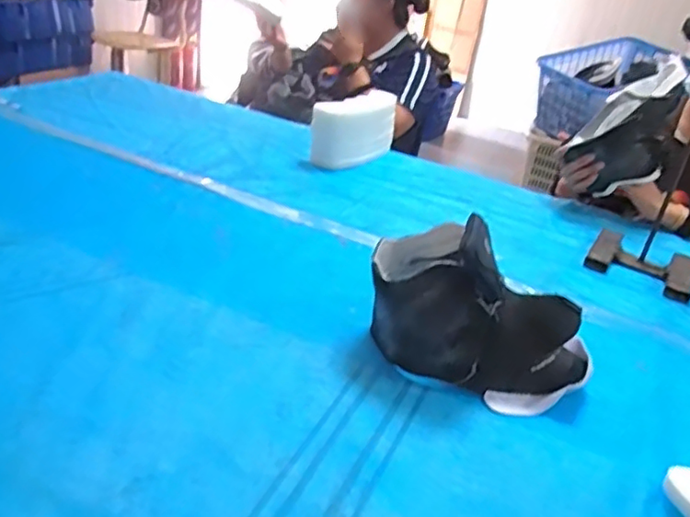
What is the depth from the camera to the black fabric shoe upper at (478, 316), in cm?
69.0
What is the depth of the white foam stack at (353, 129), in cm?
133.1
